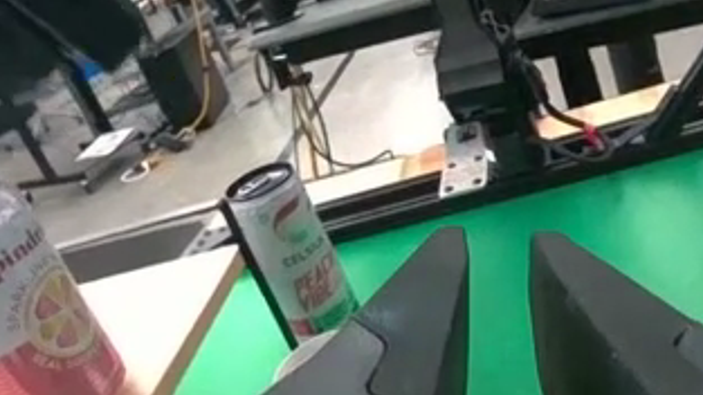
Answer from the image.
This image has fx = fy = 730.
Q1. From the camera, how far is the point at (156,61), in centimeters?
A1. About 441.4 centimeters.

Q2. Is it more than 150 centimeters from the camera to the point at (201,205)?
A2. Yes.

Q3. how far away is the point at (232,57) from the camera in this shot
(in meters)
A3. Somewhere near 5.467 meters.

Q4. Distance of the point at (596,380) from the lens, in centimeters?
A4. About 7.5 centimeters from the camera.

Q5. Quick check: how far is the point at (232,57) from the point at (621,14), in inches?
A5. ~188.6 inches

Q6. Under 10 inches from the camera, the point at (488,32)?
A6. No.

